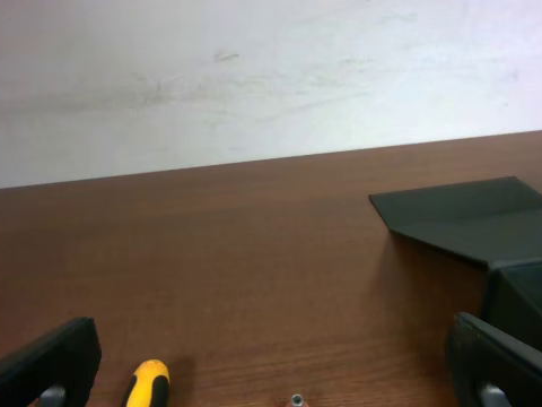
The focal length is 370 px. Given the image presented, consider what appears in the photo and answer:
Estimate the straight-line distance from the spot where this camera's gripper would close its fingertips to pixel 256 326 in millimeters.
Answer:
233

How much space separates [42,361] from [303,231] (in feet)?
1.220

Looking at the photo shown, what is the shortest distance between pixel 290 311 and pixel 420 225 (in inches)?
7.79

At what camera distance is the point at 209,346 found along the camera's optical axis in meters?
0.302

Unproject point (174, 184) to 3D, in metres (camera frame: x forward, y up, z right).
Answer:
(0.584, 0.030, -0.153)

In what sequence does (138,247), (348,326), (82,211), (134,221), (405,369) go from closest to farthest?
1. (405,369)
2. (348,326)
3. (138,247)
4. (134,221)
5. (82,211)

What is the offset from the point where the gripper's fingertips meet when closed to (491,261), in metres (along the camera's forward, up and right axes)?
(0.152, -0.006, 0.151)

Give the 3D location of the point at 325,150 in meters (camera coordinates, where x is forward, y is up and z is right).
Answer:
(0.641, 0.092, 0.096)

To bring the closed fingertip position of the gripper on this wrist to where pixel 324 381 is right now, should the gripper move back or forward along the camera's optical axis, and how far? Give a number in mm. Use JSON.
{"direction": "forward", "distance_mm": 170}

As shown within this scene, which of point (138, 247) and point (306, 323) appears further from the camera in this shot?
point (138, 247)

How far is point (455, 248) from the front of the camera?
1.026 feet

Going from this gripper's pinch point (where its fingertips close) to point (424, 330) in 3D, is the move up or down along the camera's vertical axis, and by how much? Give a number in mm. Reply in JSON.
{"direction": "down", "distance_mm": 69}

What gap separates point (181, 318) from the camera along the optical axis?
0.333 meters

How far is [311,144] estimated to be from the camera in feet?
2.075

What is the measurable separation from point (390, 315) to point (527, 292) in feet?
0.341

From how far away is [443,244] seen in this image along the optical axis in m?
0.337

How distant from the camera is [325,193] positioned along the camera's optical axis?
512 mm

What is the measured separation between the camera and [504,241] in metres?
0.311

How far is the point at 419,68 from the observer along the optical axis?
58.0cm

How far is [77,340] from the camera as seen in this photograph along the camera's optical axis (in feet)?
0.281

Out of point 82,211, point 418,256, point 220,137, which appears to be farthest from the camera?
point 220,137

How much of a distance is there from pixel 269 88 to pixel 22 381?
560 millimetres

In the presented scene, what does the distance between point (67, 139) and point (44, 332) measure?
14.63 inches

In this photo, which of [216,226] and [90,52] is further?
[90,52]

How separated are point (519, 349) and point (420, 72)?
1.958 ft

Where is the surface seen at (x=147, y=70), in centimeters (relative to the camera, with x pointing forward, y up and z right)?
(55.8, 20.2, -18.8)

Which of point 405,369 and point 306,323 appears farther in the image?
point 306,323
